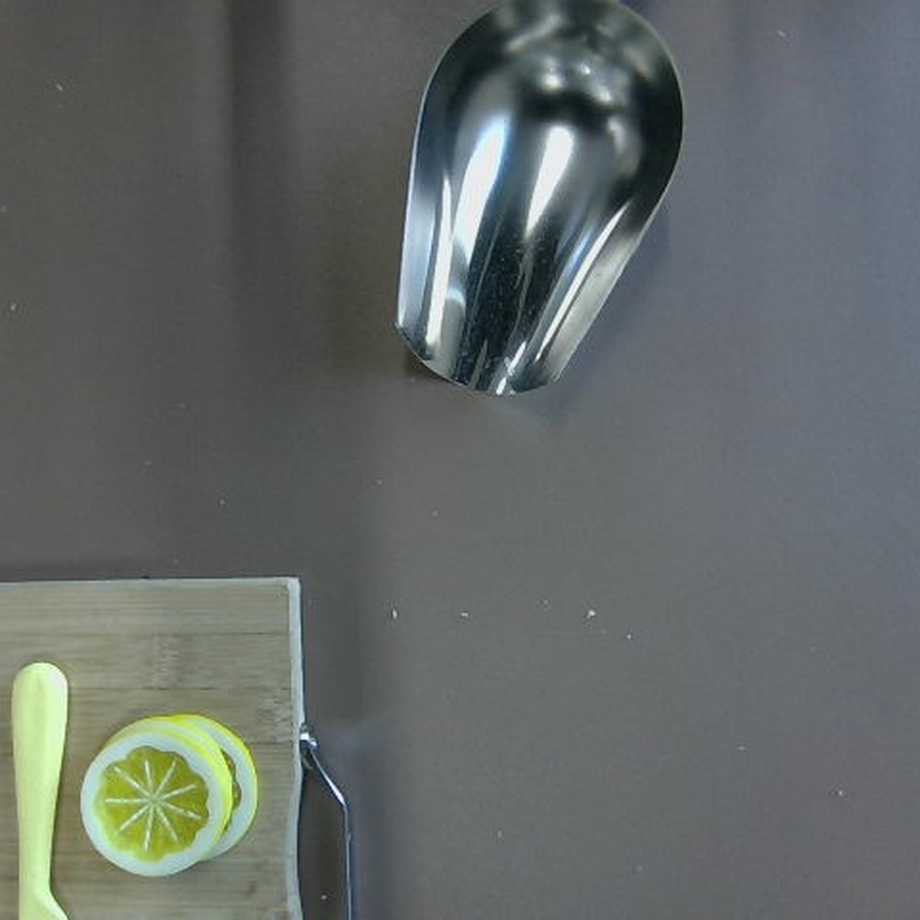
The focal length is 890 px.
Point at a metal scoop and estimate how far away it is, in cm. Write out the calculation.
Pixel: (537, 192)
Edges: (411, 171), (654, 216)
Apparent size = √((654 - 411)² + (216 - 171)²) = 247 px
True size ≈ 9.2 cm
Distance from the camera = focal length × true size / apparent size = 890 × 9.2 / 247 = 33.1 cm
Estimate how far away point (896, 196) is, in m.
0.353
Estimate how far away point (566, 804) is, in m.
0.363
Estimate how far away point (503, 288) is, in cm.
34.5
